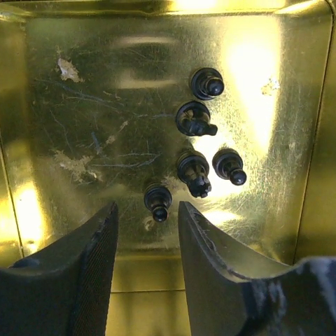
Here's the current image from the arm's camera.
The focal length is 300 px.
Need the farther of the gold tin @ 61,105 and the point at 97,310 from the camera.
gold tin @ 61,105
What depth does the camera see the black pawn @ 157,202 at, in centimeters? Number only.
16.6
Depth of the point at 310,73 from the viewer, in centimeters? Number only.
15.6
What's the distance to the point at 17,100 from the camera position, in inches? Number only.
5.8
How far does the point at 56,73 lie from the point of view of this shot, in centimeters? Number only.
14.6
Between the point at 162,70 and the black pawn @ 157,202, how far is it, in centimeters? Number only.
6.9
